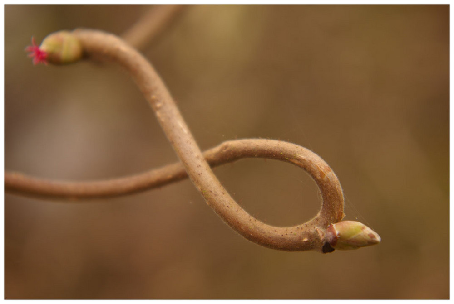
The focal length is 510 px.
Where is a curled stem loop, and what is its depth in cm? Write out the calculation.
Location: (198, 162)
Opposite edges: (73, 33), (338, 221)
Span in pixels = √((338 - 73)² + (221 - 33)²) = 325 px
Physical span ≈ 4.1 cm
Depth = focal length × physical span / span in pixels = 510 × 4.1 / 325 = 6.4 cm
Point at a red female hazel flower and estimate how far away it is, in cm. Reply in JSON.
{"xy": [56, 49], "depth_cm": 7.4}
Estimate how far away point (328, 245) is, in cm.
6.1
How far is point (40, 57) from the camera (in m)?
0.074
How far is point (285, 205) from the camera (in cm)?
10.4
